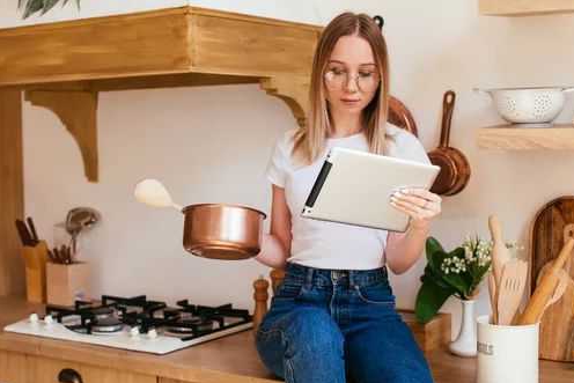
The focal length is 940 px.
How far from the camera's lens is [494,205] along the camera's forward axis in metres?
2.36

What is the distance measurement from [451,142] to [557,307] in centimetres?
49

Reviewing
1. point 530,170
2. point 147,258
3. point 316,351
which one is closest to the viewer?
point 316,351

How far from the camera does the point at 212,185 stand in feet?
9.38

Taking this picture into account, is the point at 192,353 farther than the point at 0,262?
No

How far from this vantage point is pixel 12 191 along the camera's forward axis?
3.31 metres

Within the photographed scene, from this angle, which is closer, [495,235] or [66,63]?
[495,235]

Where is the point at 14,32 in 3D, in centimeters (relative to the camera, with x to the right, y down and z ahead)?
(-73, -42, 251)

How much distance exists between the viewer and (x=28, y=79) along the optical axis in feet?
8.22

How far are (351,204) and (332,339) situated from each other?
10.9 inches

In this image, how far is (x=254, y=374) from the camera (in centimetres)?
214

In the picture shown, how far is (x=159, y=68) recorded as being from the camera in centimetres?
226

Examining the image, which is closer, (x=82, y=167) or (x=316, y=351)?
(x=316, y=351)

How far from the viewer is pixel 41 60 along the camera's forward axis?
97.7 inches

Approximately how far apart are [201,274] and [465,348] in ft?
3.11

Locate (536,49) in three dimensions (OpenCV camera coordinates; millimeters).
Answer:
(605, -345, 2275)

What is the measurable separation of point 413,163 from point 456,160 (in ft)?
1.87

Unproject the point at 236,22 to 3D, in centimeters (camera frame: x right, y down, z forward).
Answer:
(-12, -41, 230)

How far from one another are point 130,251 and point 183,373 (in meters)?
0.90

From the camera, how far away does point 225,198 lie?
2836mm

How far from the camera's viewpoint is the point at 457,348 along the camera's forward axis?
7.49 ft

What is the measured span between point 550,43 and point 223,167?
3.42 feet

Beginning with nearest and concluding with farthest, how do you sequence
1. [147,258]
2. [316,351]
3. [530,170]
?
[316,351], [530,170], [147,258]
